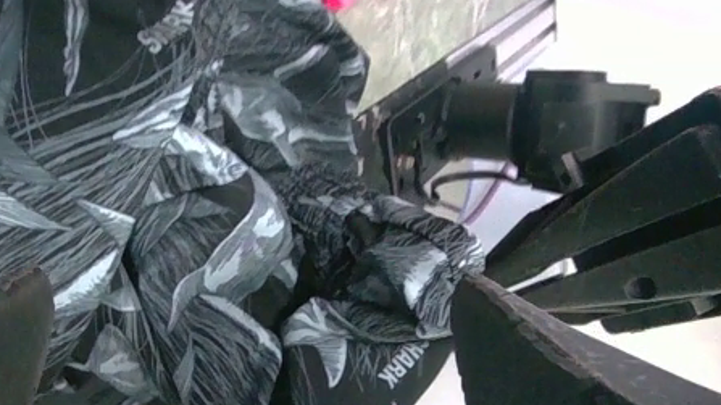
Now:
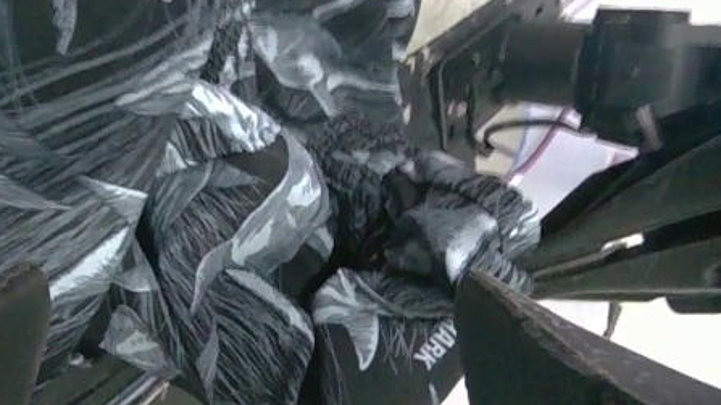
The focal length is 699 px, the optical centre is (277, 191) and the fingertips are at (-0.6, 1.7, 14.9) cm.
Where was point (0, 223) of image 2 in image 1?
[9, 241]
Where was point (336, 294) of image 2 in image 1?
[307, 319]
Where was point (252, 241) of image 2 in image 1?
[223, 269]
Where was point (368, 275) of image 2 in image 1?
[338, 304]
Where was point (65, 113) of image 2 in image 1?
[68, 145]
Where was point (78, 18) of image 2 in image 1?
[81, 65]
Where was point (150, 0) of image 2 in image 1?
[141, 52]
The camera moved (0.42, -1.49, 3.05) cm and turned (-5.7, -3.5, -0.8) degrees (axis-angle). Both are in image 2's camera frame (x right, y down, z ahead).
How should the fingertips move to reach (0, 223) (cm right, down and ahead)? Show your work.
Same point in image 1: (9, 241)
Lens distortion: small
Without the rotation = (9, 241) rotated by (5.7, 3.5, 0.8) degrees = (57, 168)
Parallax in x = 57 - 0 = 57 px
Pixels from centre = 57 - 277 = -220 px
Depth = (focal length * move right - pixels from centre * move ahead) / parallax = (699 * 0.42 - (-220) * 3.05) / 57 = (293.58 - (-671)) / 57 = 964.58 / 57 = 16.9 cm
Right of the camera = (x - centre x) * depth / focal length = (0 - 277) * 16.9 / 699 = -6.7 cm
Down from the camera = (y - centre y) * depth / focal length = (223 - 191) * 16.9 / 699 = 0.8 cm
From the fingertips = (right, down, depth) - fingertips = (-6.7, 0.8, 16.9) - (-0.6, 1.7, 14.9) = (-6.1, -0.9, 2.0) cm
Between the fingers? no
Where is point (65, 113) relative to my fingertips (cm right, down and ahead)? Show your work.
Same point in image 1: (68, 145)
Lens distortion: small
Without the rotation = (68, 145) rotated by (5.7, 3.5, 0.8) degrees = (113, 73)
Parallax in x = 113 - 65 = 48 px
Pixels from centre = 113 - 277 = -164 px
Depth = (focal length * move right - pixels from centre * move ahead) / parallax = (699 * 0.42 - (-164) * 3.05) / 48 = (293.58 - (-500.2)) / 48 = 793.78 / 48 = 16.5 cm
Right of the camera = (x - centre x) * depth / focal length = (65 - 277) * 16.5 / 699 = -5.0 cm
Down from the camera = (y - centre y) * depth / focal length = (113 - 191) * 16.5 / 699 = -1.8 cm
From the fingertips = (right, down, depth) - fingertips = (-5.0, -1.8, 16.5) - (-0.6, 1.7, 14.9) = (-4.4, -3.5, 1.6) cm
Between the fingers? no
